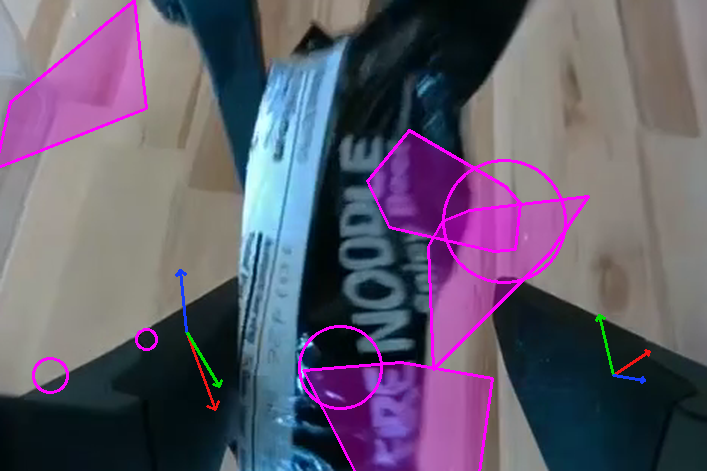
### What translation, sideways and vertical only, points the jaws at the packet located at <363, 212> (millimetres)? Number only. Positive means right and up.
-6, +30

